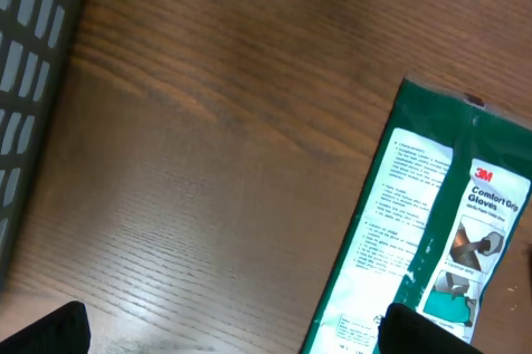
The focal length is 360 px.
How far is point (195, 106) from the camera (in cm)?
29.0
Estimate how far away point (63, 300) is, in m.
0.301
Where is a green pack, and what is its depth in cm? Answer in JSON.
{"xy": [448, 187], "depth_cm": 29.0}
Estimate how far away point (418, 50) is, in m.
0.293
